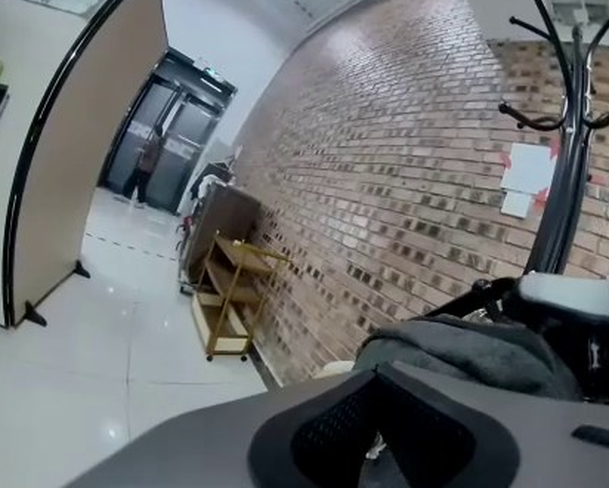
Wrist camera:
the spot at pixel <209, 150> behind the spot at pixel <225, 345> (depth): 9.9 feet.
estimated 3D distance, the spot at pixel <225, 345> to the spot at pixel <206, 85>: 15.7 feet.
the spot at pixel <438, 241> → the spot at pixel <209, 150> length: 15.6 feet.
depth of the spot at pixel <252, 188>: 8.2 feet.
depth reading for the spot at pixel <206, 85>: 13.1 feet.
estimated depth of the spot at pixel <362, 333>: 2.8 feet.
